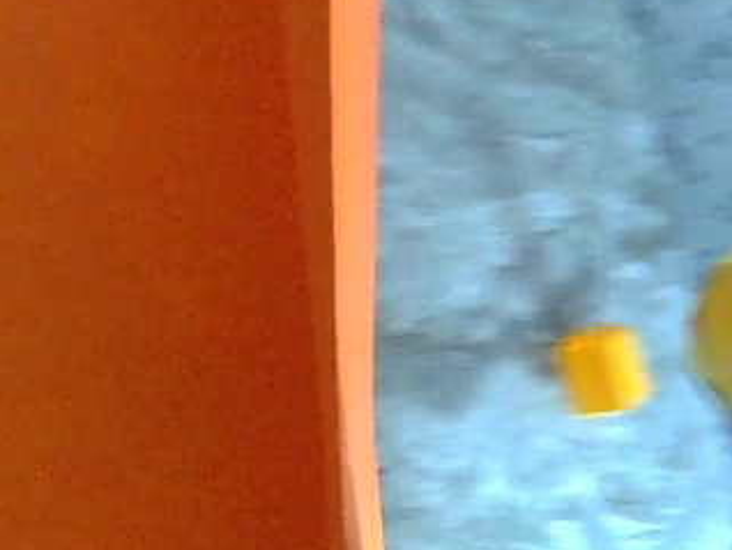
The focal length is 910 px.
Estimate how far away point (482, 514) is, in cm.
42.3
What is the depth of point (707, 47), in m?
0.694
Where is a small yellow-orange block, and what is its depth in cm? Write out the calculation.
Location: (601, 362)
Edge pixels: (590, 327), (618, 410)
Size in pixels = sqrt((618 - 590)**2 + (410 - 327)**2) = 88 px
Physical size ~ 4.7 cm
Distance = focal length * physical size / size in pixels = 910 * 4.7 / 88 = 48.6 cm
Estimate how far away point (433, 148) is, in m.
0.452
